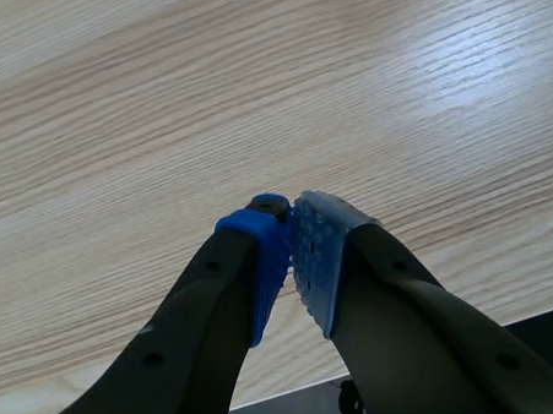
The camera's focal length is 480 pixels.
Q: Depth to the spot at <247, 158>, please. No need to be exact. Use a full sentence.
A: Measured from the camera, the spot at <247, 158> is 9 in away.
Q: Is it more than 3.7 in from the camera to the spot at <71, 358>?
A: yes
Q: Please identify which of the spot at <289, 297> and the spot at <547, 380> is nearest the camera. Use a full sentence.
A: Out of the spot at <289, 297> and the spot at <547, 380>, closest to the camera is the spot at <547, 380>.
